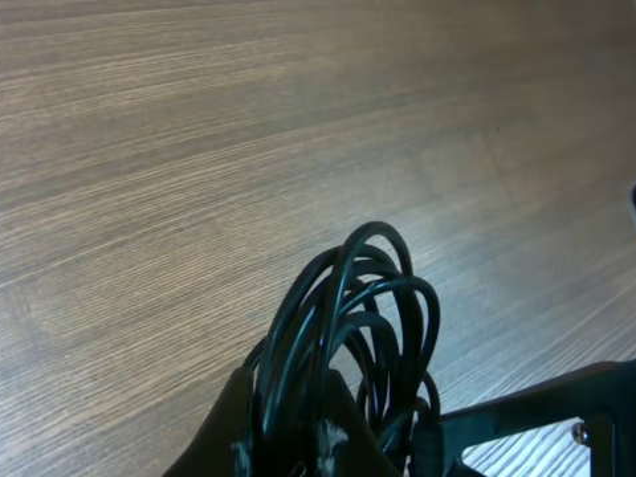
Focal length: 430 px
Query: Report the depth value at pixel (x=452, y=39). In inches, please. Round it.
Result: About 20 inches
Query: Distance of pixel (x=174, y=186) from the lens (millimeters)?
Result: About 312 millimeters
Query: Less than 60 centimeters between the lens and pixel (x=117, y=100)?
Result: Yes
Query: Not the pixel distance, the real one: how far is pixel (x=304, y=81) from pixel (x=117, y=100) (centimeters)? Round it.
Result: About 16 centimeters
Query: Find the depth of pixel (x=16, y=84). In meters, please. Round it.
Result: About 0.29 meters
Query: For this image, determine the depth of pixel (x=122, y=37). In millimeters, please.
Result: About 329 millimeters
